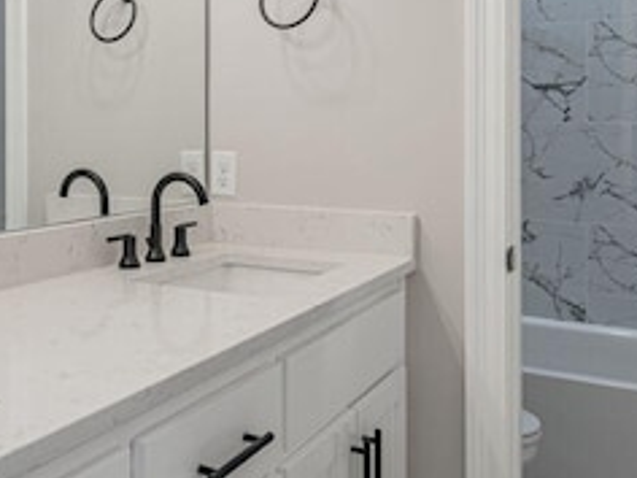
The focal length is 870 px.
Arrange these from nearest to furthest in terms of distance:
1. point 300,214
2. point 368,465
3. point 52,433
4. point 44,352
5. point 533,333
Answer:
point 52,433 < point 44,352 < point 368,465 < point 300,214 < point 533,333

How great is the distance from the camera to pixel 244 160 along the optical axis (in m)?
2.22

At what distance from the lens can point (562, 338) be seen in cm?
350

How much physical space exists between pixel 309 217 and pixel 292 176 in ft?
0.36

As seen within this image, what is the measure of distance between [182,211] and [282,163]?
0.28 m

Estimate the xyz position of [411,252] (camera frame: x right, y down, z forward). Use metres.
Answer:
(0.20, 0.02, 2.04)

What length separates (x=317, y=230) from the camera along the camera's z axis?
7.00ft

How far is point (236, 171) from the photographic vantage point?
2.23 meters

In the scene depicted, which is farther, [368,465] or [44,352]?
[368,465]

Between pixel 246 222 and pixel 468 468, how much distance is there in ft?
2.42

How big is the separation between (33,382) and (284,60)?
4.24 feet

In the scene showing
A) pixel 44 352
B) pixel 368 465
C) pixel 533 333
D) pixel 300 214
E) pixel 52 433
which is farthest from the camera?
pixel 533 333

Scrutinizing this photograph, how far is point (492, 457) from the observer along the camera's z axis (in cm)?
203

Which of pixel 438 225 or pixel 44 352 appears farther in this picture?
pixel 438 225

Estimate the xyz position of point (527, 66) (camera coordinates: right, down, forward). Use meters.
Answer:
(0.80, -0.69, 3.59)

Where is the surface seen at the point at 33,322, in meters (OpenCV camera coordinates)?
(-0.45, 0.13, 1.33)

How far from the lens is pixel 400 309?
2019mm

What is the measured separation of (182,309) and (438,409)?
822 mm

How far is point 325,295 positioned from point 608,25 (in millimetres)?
2300

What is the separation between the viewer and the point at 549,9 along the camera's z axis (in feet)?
11.5

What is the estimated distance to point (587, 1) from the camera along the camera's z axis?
3.44 metres

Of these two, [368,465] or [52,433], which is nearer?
[52,433]

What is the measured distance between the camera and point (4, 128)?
1619mm
